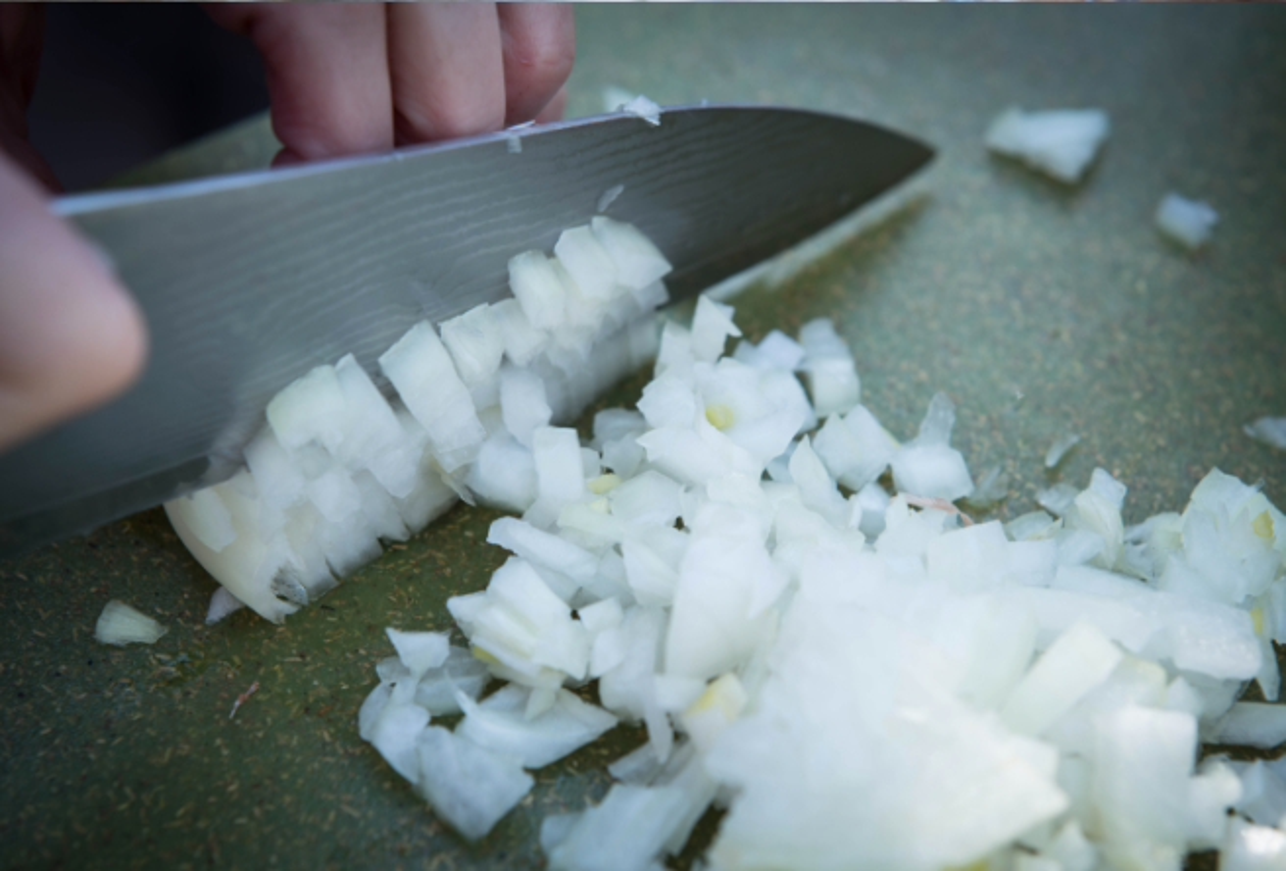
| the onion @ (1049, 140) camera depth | 164 millimeters. |
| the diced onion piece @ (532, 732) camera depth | 104 millimeters. |
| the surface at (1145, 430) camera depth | 134 millimeters. |
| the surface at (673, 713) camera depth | 103 millimeters. |
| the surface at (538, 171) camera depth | 112 millimeters. |
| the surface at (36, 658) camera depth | 108 millimeters. |
